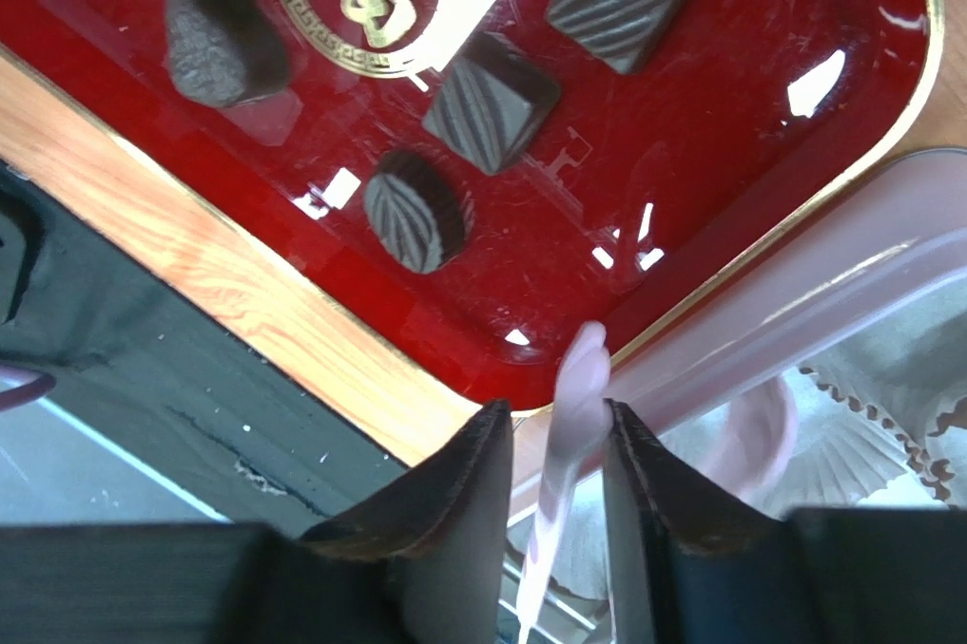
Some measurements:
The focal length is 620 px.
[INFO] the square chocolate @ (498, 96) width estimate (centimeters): 2.5
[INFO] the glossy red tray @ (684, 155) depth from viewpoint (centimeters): 16.1
